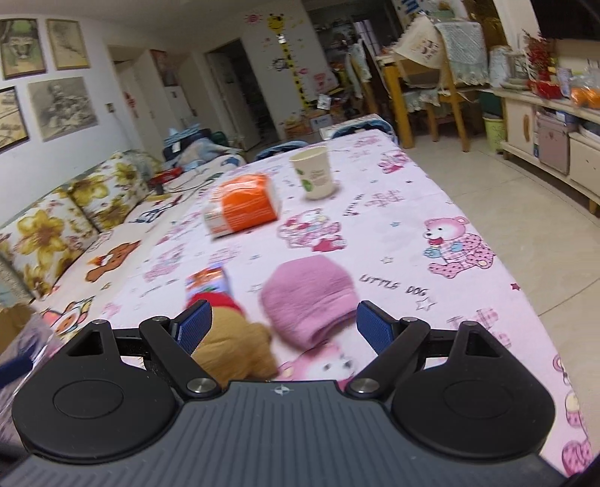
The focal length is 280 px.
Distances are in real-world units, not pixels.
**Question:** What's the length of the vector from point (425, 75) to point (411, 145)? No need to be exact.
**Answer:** 0.5 m

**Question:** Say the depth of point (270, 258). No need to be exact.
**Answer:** 0.3 m

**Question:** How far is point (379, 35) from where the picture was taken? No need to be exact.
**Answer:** 3.2 m

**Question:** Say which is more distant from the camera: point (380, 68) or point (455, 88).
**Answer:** point (380, 68)

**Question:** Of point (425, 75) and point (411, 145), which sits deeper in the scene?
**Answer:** point (411, 145)

